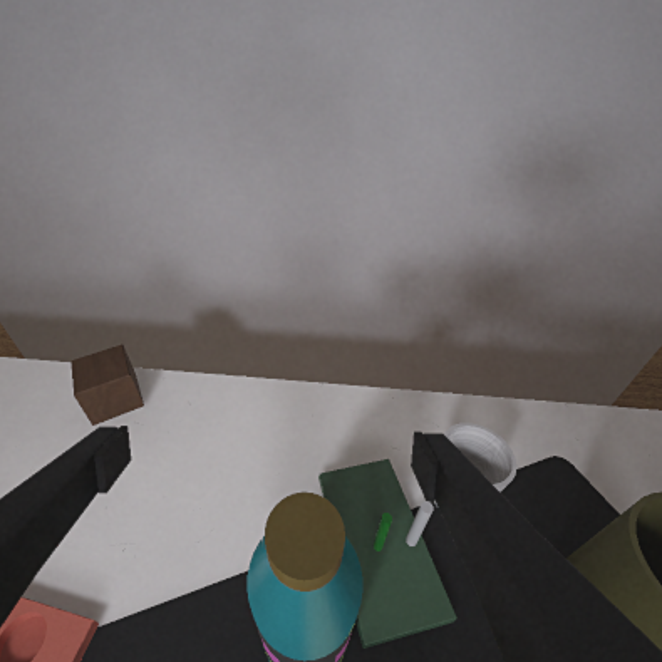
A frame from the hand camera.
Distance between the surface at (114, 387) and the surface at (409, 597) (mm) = 295
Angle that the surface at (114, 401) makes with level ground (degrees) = 90
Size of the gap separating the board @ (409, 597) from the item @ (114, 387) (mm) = 193
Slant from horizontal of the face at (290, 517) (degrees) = 0
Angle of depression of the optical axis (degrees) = 42
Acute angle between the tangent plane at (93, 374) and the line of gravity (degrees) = 90
